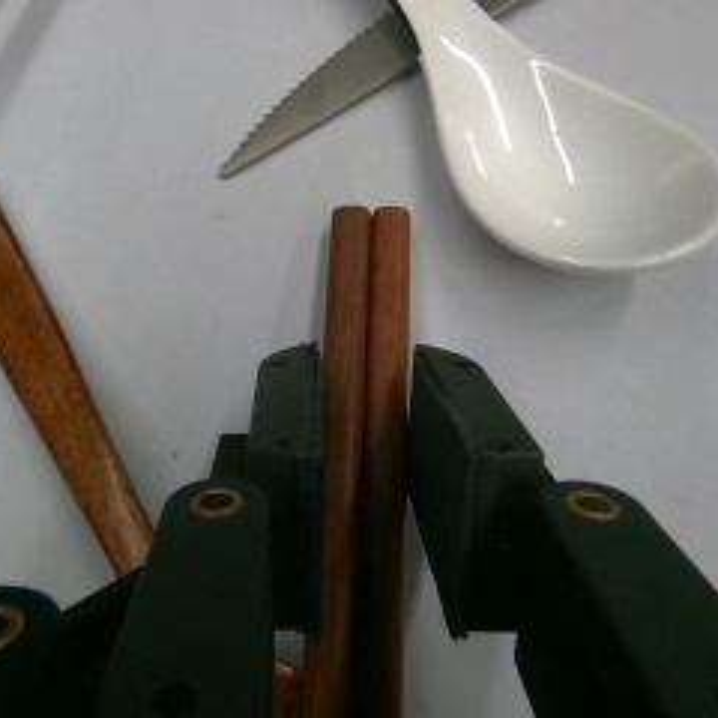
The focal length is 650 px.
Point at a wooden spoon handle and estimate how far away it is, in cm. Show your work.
Location: (25, 351)
Endpoints: (11, 385), (69, 353)
Size in the image = √((69 − 11)² + (385 − 353)²) = 66 px
Real size ≈ 1.2 cm
Distance = focal length × real size / size in the image = 650 × 1.2 / 66 = 11.8 cm
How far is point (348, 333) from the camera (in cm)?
10.1
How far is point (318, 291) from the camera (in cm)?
13.0
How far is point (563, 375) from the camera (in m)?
0.121
